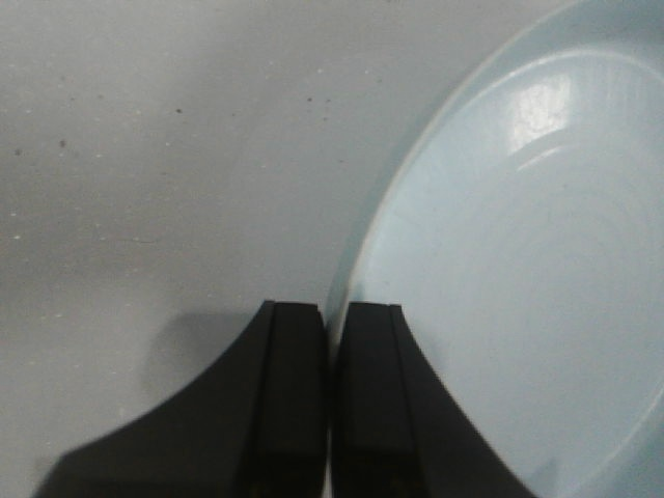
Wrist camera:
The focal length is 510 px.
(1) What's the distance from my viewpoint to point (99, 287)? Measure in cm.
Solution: 14.6 cm
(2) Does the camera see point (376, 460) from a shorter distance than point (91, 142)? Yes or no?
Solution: Yes
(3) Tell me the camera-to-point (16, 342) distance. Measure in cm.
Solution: 14.0 cm
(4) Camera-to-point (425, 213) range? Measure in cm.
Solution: 13.3 cm
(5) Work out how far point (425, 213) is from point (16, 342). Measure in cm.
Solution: 11.7 cm
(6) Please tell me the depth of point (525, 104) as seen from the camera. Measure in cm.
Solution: 13.6 cm
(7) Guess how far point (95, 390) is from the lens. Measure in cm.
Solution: 15.1 cm
